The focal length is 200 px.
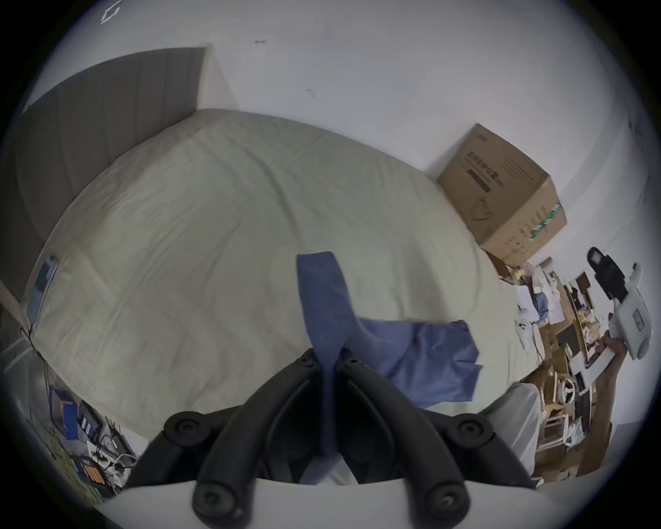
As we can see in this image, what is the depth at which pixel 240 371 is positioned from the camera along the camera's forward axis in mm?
204

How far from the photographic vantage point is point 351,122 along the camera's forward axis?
2.800ft

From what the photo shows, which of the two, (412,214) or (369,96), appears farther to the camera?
(369,96)

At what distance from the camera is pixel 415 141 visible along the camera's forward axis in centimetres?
92.0

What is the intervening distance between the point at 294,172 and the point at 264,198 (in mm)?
158

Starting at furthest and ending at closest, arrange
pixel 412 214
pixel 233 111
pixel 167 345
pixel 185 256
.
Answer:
pixel 233 111
pixel 412 214
pixel 185 256
pixel 167 345

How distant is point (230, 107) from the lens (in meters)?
0.720

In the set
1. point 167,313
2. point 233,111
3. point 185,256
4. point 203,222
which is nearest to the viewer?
point 167,313

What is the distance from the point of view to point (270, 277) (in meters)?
0.296

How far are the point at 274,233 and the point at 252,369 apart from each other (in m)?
0.234

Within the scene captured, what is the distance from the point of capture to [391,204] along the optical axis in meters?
0.586

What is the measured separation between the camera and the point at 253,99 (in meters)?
0.714

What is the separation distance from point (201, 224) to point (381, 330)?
36.2cm

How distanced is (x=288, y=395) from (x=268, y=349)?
191 mm

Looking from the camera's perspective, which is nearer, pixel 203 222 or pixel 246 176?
pixel 203 222

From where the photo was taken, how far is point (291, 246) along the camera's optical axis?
0.344 metres

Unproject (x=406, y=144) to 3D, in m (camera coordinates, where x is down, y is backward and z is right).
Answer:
(-0.701, -0.945, 0.441)

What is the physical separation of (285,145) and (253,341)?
0.628m

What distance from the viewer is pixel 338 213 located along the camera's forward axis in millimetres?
451

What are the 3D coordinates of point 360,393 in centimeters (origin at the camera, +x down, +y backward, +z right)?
(5.2, -6.8, 1.2)

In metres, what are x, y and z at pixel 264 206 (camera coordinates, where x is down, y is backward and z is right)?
(-0.122, -0.379, -0.136)

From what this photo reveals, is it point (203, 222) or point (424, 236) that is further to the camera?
point (424, 236)

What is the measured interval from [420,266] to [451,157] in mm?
1033
